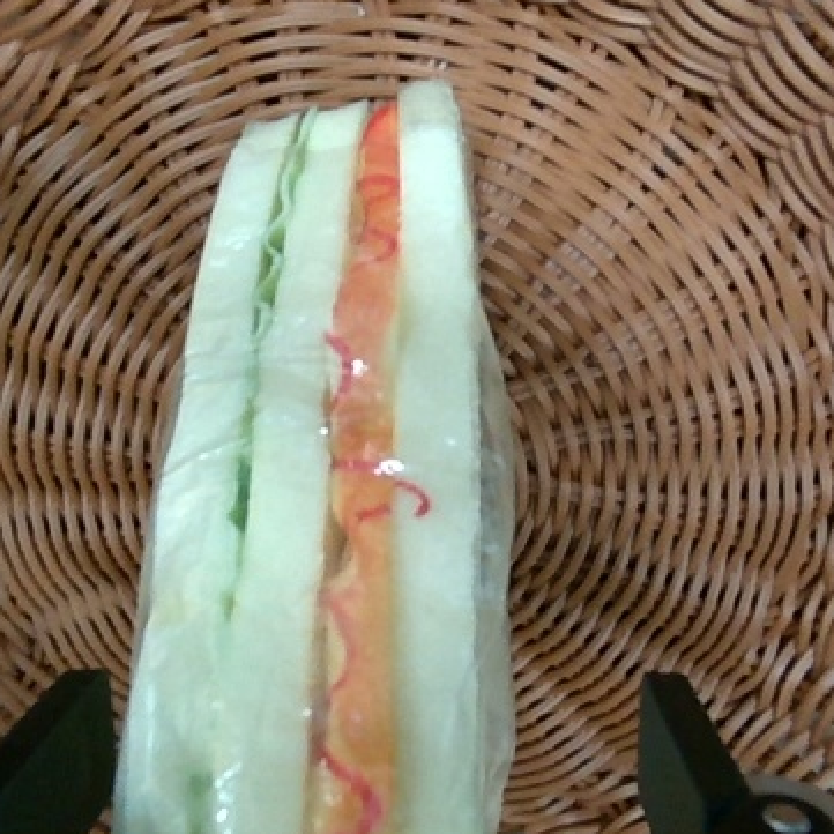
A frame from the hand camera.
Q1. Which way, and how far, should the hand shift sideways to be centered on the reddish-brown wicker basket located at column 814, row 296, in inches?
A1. right 3.8 in

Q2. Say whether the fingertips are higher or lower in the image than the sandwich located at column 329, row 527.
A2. lower

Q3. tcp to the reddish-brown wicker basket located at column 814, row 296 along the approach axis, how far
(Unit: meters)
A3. 0.052 m

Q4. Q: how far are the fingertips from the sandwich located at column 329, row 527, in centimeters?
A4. 4.8 cm

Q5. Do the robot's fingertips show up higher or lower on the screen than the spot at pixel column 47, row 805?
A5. higher

